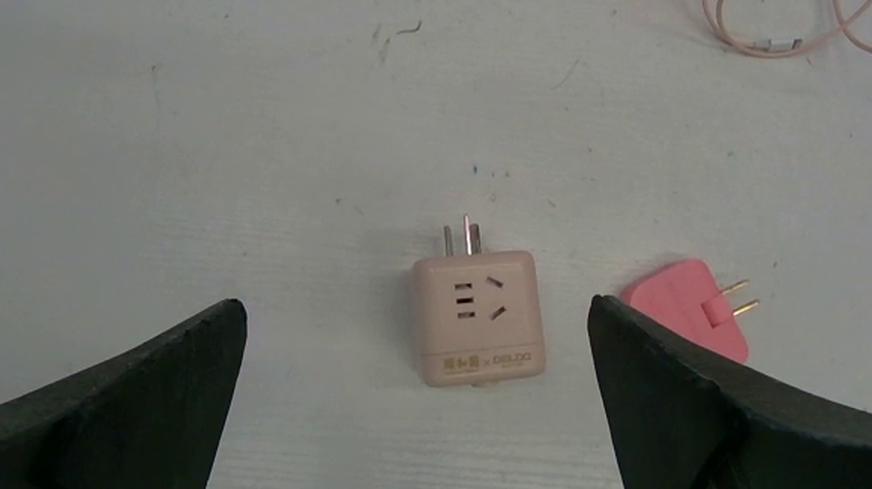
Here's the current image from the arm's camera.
**Question:** Splitting the image down the middle, would the right piece hold less or more of the pink triangular socket than the left piece?
**Answer:** more

**Question:** To line the pink triangular socket up horizontally with the beige cube adapter in the image, which way should it not slide, right or left?
**Answer:** right

